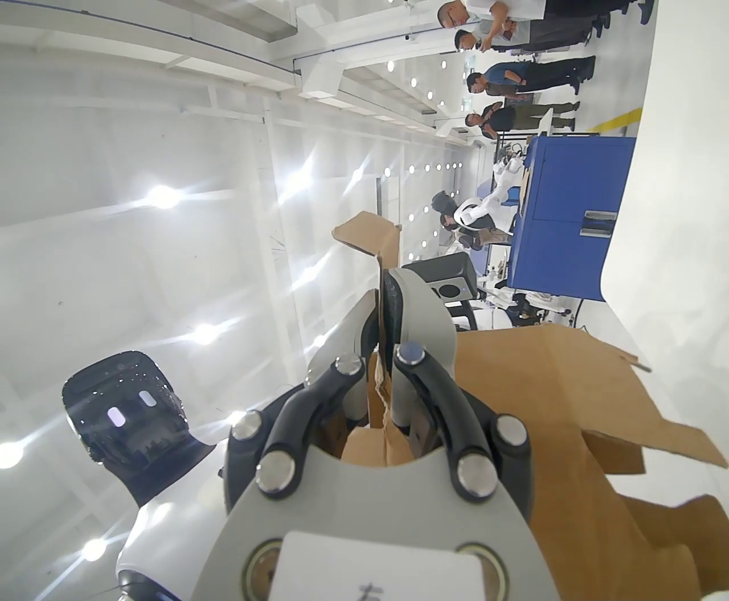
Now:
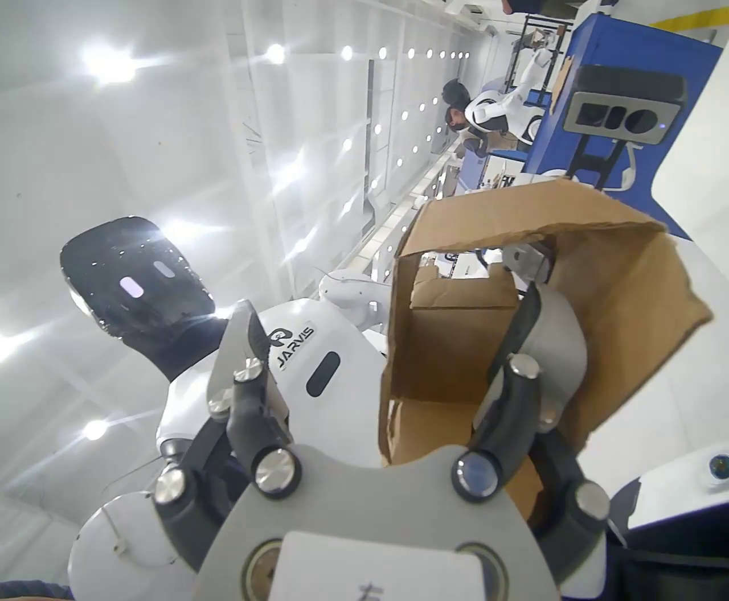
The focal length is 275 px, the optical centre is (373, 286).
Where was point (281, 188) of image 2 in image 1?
[301, 288]
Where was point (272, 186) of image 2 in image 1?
[293, 288]
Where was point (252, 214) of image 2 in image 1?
[274, 313]
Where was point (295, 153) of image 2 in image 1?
[315, 258]
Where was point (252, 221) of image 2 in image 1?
[273, 319]
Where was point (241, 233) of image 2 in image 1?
[263, 330]
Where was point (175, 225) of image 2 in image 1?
[201, 328]
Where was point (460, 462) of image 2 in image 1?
on the gripper
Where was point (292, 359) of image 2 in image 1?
hidden
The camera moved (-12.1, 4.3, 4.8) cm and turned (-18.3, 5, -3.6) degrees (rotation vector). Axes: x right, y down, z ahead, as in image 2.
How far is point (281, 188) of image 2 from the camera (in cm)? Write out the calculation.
Match in image 1: (301, 288)
Lens distortion: small
Corrected for the turn = (301, 288) rotated by (18.3, -5, 3.6) degrees = (273, 190)
Disparity in x = 273 − 281 = -8 px, too small to triangulate
Depth by eye ≈ 428.3 cm
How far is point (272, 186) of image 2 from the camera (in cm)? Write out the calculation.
Match in image 1: (293, 288)
Lens distortion: small
Corrected for the turn = (293, 288) rotated by (18.3, -5, 3.6) degrees = (264, 189)
Disparity in x = 264 − 272 = -8 px, too small to triangulate
Depth by eye ≈ 416.1 cm
